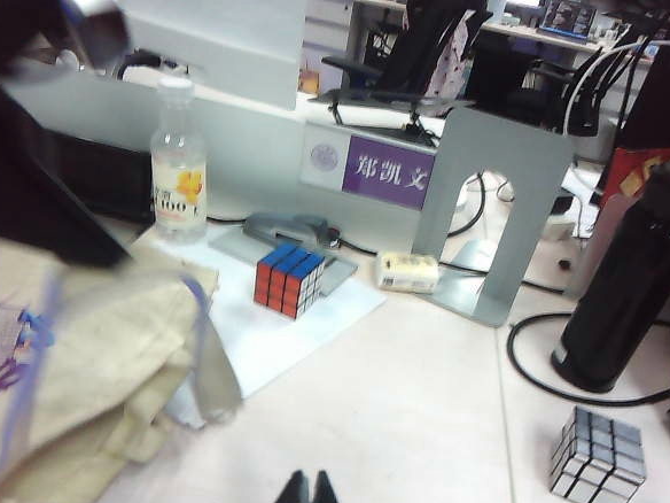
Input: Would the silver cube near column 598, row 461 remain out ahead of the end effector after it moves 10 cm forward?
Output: yep
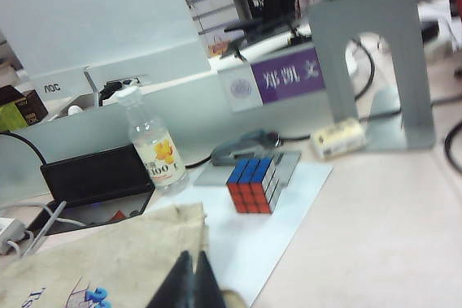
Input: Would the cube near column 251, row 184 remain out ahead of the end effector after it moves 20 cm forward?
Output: yep
